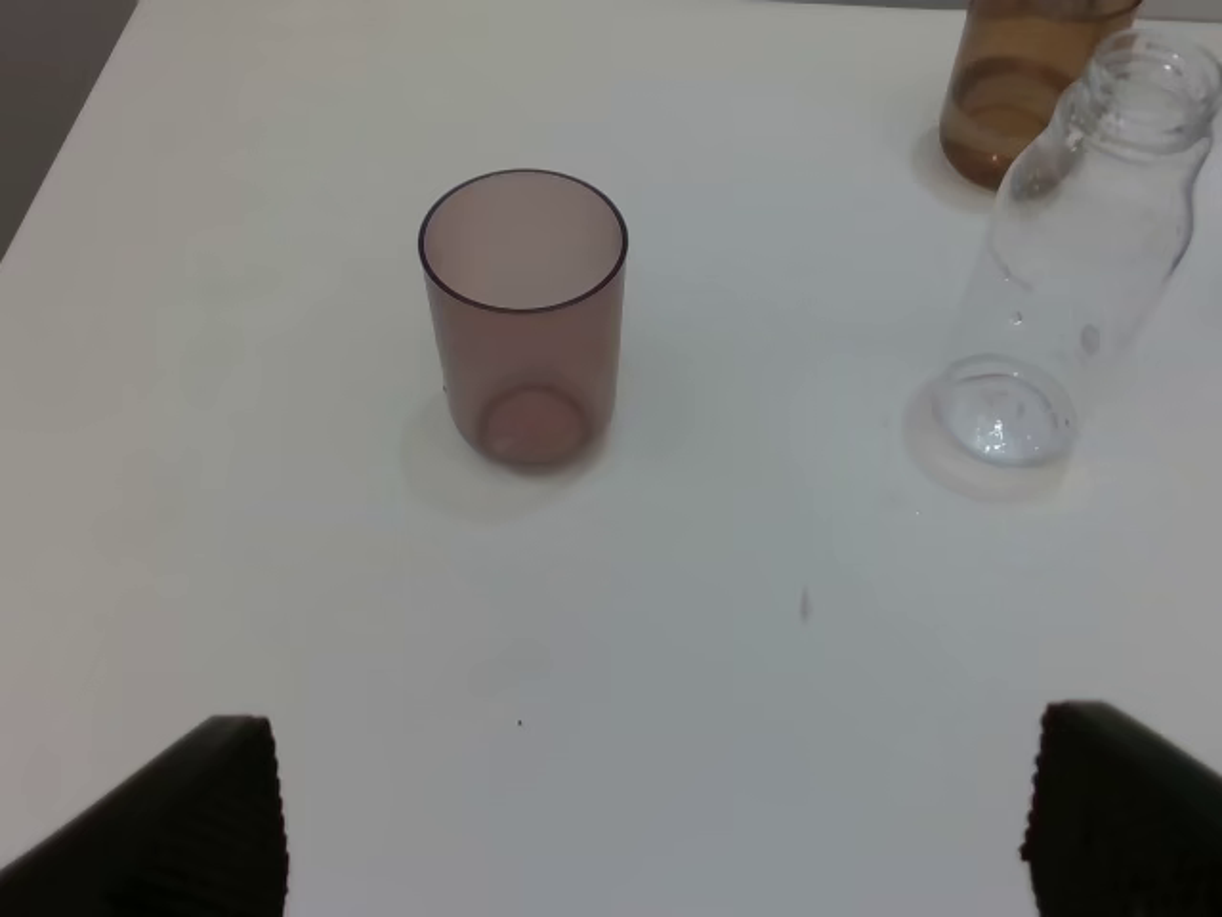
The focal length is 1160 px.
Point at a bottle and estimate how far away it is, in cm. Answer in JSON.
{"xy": [1089, 237], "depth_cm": 37.1}
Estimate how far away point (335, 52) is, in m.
0.608
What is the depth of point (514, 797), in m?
0.360
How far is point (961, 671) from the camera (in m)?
0.390
